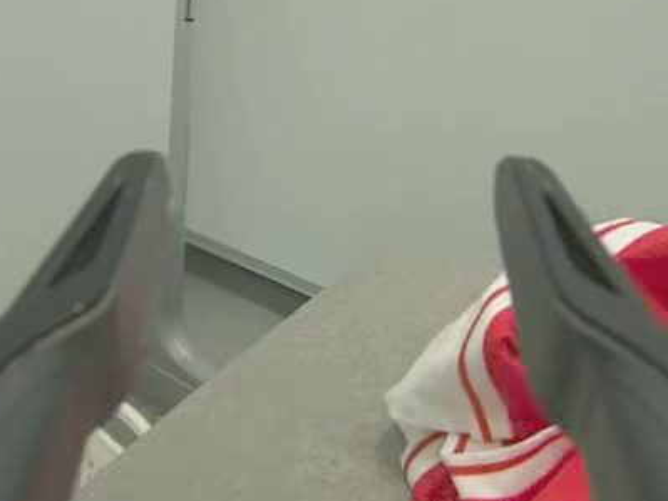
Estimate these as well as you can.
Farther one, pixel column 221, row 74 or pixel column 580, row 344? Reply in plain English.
My answer is pixel column 221, row 74.

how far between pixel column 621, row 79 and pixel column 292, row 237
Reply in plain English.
About 17.4 inches.

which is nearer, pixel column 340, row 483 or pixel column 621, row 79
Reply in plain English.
I'd say pixel column 340, row 483.

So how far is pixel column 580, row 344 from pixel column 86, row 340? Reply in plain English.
Estimated: 1.9 inches.

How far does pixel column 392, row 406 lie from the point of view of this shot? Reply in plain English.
Roughly 14.0 inches.

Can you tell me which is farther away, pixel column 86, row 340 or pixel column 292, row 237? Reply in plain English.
Pixel column 292, row 237 is farther.

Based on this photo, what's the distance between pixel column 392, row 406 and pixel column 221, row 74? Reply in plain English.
Best guess: 28.2 inches.

